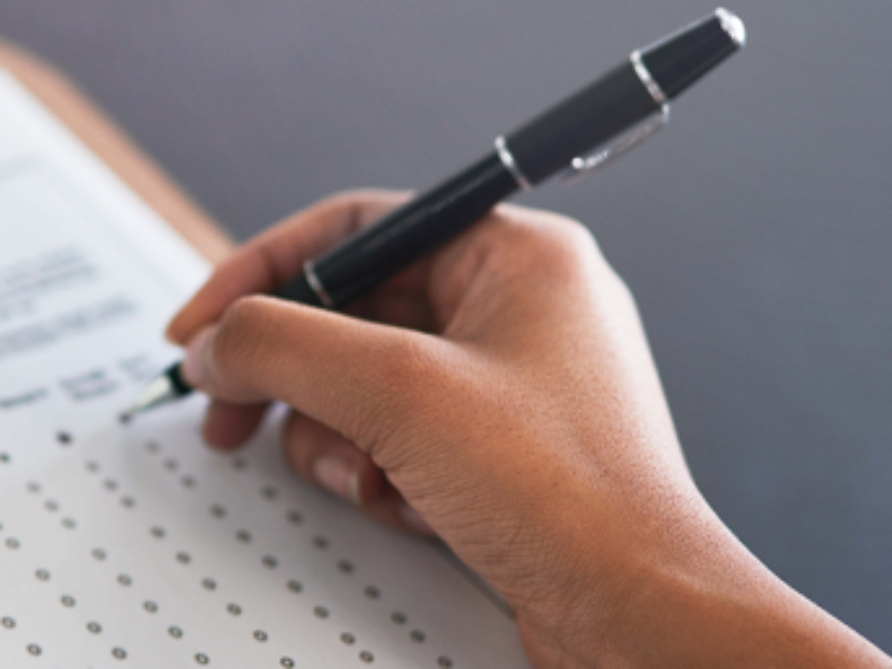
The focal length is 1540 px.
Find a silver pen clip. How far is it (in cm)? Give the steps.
Position in the image: (615, 146)
Endpoints: (563, 180), (670, 112)
Apparent span = √((670 - 563)² + (180 - 112)²) = 127 px
Real span ≈ 2.5 cm
Distance = focal length · real span / apparent span = 1540 · 2.5 / 127 = 30.3 cm
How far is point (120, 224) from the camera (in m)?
0.353
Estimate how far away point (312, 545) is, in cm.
29.7
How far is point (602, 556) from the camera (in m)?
0.263
